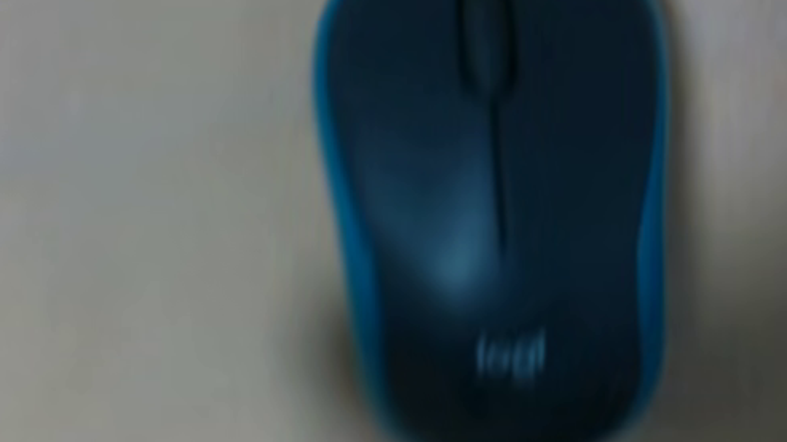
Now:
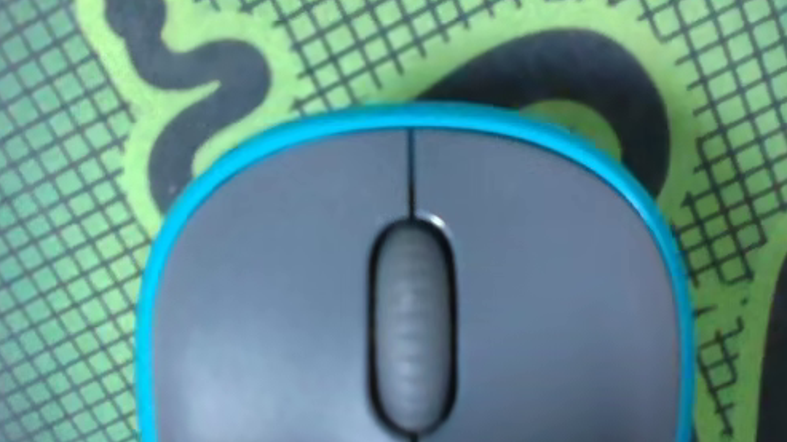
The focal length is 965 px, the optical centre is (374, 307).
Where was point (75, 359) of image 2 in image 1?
out of view
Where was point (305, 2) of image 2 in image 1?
out of view
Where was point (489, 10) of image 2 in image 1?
out of view
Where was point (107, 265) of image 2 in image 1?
out of view
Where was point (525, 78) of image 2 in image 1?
out of view
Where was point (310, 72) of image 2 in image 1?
out of view
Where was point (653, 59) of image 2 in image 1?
out of view
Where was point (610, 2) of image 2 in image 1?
out of view
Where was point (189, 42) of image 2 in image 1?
out of view
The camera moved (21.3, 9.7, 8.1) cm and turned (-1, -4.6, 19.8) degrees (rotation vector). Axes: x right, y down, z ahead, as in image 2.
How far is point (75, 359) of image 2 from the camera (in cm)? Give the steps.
In image 1: out of view, so can't triangulate
Depth ≈ 14.6 cm
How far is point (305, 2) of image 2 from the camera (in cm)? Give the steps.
In image 1: out of view, so can't triangulate
Depth ≈ 12.8 cm
